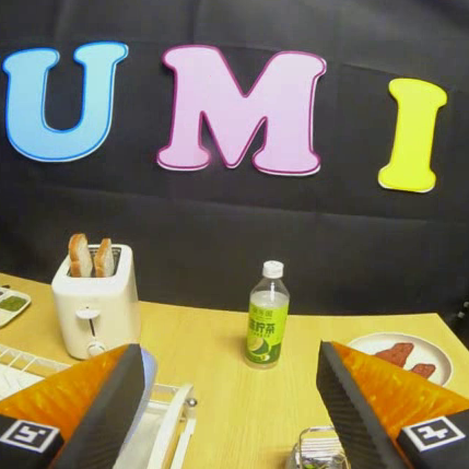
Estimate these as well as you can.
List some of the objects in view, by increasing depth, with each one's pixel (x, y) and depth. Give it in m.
- white toaster: [95, 315], 0.452 m
- green bottle: [269, 299], 0.490 m
- bread slice: [80, 256], 0.522 m
- white plate: [424, 351], 0.523 m
- blue letter u: [28, 131], 0.683 m
- pink letter m: [281, 97], 0.695 m
- yellow letter i: [419, 102], 0.719 m

